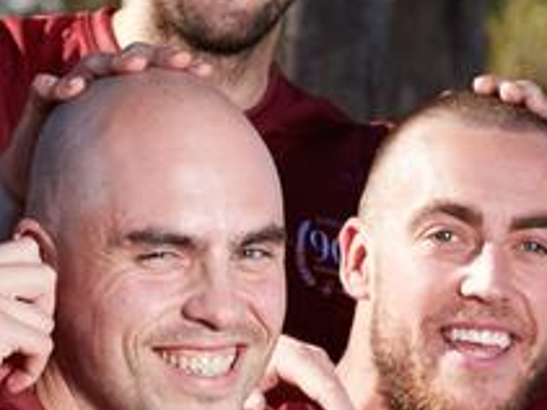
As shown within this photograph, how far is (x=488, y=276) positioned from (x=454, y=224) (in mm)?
118

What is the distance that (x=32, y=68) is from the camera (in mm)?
5202

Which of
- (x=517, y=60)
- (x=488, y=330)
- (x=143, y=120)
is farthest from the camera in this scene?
(x=517, y=60)

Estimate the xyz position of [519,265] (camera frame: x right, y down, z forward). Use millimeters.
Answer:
(395, 98, 4711)

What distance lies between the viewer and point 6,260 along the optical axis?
3773 millimetres

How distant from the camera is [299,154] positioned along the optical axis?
520cm

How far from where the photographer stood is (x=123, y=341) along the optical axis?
3.89 meters

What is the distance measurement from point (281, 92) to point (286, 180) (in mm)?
161

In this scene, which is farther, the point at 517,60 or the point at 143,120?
the point at 517,60

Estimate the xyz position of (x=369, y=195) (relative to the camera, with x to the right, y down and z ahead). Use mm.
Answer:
(158, -15, 4826)

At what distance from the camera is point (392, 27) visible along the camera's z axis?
310 inches

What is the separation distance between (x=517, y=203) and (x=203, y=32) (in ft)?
2.13

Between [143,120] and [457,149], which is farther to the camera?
[457,149]

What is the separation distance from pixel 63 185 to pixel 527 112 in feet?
3.69

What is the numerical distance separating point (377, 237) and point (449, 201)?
0.14 m

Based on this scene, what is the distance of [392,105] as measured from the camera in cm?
751

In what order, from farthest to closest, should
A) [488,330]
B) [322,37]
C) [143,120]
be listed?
[322,37], [488,330], [143,120]

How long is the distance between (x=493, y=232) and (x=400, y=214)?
6.0 inches

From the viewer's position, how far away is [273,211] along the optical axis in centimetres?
399

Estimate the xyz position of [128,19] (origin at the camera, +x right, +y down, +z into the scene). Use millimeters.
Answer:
(-259, -331, 5211)

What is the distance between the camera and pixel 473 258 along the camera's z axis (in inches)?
185

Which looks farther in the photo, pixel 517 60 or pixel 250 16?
pixel 517 60

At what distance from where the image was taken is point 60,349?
395cm
